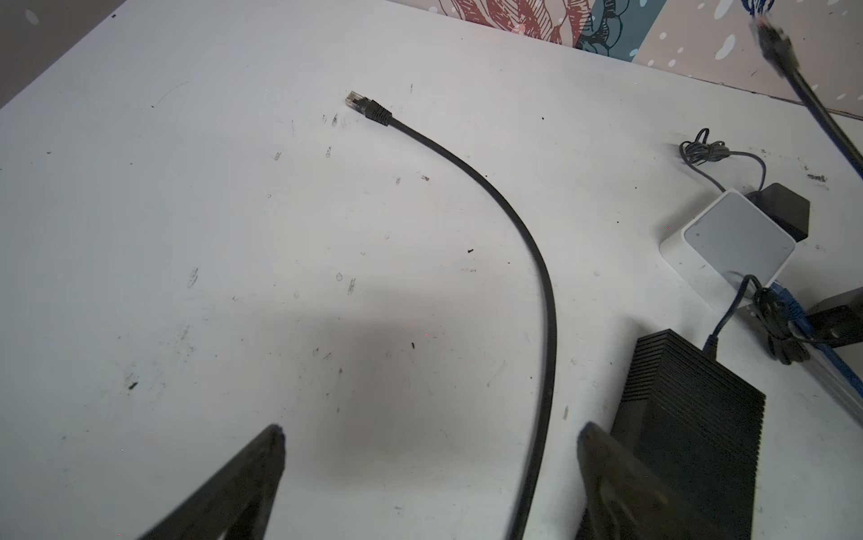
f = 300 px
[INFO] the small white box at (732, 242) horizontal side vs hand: Right.
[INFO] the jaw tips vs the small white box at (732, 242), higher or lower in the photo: Lower.
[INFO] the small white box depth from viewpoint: 25 centimeters.
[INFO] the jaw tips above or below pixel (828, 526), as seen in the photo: Above.
